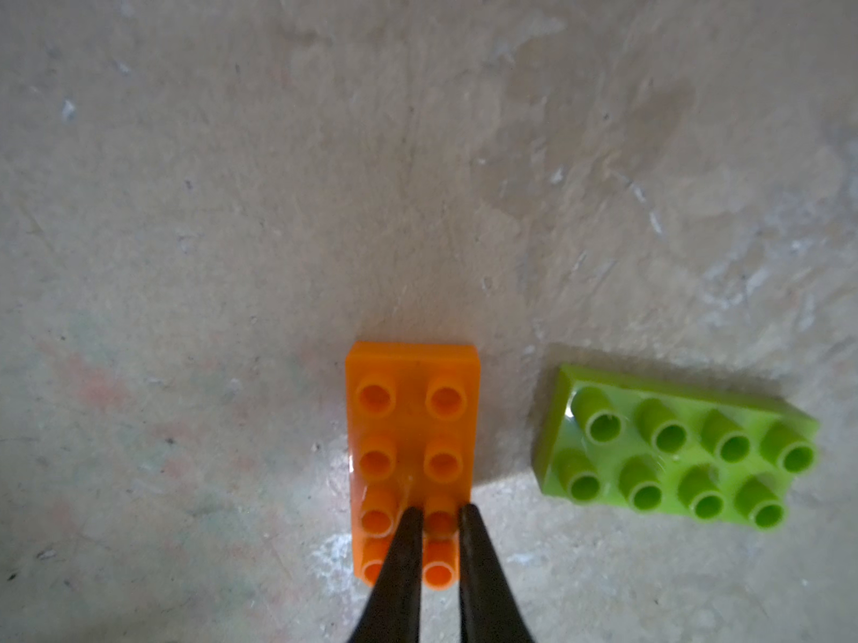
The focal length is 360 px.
- A gripper sweeps horizontally across the image from the right edge to the left edge. Which does it pass first, the lime-green brick near (648,445) or the orange lego brick near (412,384)?
- the lime-green brick
- Moving the orange lego brick near (412,384) only sideways to close the gap with the lime-green brick near (648,445), does it go right or left?
- right
